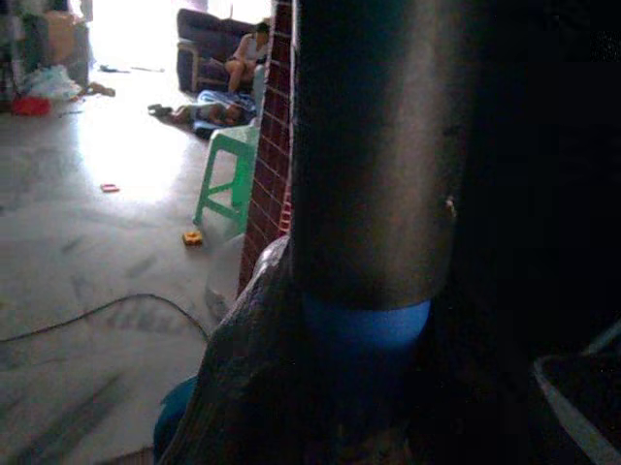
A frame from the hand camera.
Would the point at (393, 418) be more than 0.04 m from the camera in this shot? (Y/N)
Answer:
Y
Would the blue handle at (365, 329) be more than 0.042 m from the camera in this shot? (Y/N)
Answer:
Y
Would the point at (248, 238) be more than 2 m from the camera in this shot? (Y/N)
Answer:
N
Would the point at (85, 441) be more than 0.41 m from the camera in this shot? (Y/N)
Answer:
Y
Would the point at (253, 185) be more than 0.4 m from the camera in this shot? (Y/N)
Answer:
Y
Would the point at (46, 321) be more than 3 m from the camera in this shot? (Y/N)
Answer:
N
